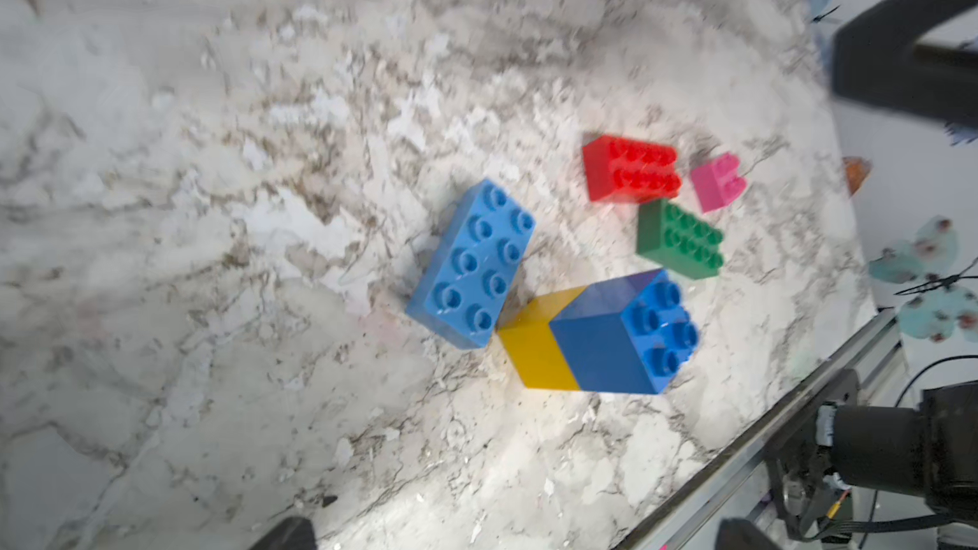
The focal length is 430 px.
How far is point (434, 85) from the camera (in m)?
0.20
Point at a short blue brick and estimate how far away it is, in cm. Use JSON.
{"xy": [456, 304], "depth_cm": 16.9}
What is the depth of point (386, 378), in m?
0.17
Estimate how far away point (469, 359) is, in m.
0.20
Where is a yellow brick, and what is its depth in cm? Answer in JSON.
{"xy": [528, 339], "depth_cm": 18.6}
